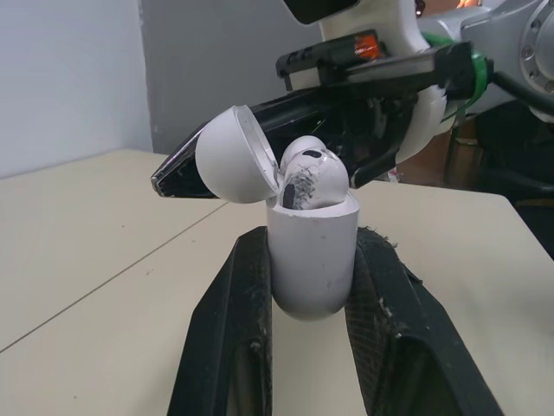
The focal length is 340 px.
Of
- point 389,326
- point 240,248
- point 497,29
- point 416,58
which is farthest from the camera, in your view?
point 497,29

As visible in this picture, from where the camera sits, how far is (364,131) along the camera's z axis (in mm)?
144

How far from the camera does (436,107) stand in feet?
0.451

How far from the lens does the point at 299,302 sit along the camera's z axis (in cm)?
7.6

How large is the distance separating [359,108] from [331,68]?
0.067 feet

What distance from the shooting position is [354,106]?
0.140 metres

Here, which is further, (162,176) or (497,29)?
(497,29)

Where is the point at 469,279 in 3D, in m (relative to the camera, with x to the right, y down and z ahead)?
(0.171, 0.064, 0.305)

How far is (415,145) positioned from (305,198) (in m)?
0.096

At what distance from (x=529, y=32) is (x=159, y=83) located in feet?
2.598

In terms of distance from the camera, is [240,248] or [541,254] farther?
[541,254]

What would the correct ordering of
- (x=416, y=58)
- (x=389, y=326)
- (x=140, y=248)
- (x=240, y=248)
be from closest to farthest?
(x=389, y=326)
(x=240, y=248)
(x=416, y=58)
(x=140, y=248)

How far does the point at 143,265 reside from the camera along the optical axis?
31.8cm

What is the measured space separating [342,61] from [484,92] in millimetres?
75

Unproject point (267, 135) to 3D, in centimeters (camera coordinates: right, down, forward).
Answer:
(-0.4, -2.6, 12.2)

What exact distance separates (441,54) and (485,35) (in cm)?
9.1

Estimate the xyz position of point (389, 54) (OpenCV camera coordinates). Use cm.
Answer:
(4.6, -6.5, 14.2)

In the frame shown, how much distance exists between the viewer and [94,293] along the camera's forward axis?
10.88 inches

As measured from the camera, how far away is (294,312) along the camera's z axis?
78 millimetres

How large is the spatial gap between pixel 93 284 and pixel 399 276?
0.290m

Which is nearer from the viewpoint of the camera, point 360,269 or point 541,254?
point 360,269

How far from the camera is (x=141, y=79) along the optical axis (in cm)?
80.5

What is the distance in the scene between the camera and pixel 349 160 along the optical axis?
142 mm
